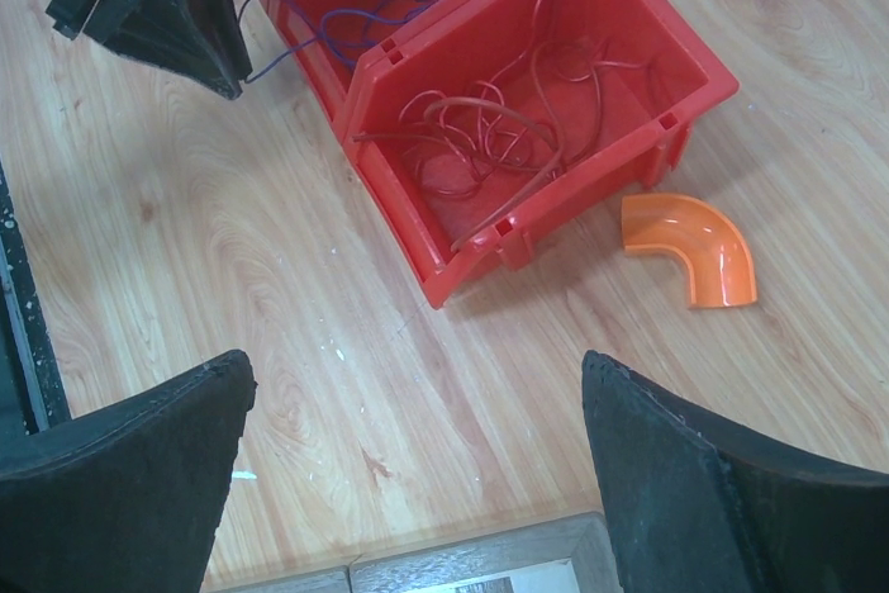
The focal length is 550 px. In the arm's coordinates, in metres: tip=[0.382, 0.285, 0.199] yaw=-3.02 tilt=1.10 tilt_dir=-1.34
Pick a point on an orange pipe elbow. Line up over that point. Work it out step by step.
Orange pipe elbow: pixel (674, 227)
Where the gripper would land: (491, 394)
Error right in the image ~ 0.107 m
Error up in the image ~ 0.089 m
Image right, in the arm's axes = (cos(yaw), sin(yaw)) = (cos(-3.02), sin(-3.02)) = (-0.993, -0.121)
Image up, in the arm's axes = (-sin(yaw), cos(yaw)) = (0.121, -0.993)
Move = error right * image right + error up * image up = 0.107 * (-0.993, -0.121) + 0.089 * (0.121, -0.993) = (-0.095, -0.101) m
Target = tip + move = (0.382, 0.285) + (-0.095, -0.101) = (0.287, 0.184) m
Length of the move = sqrt((-0.095)**2 + (-0.101)**2) = 0.139 m
Already lined up (within 0.02 m)? 0.139 >= 0.02, so no
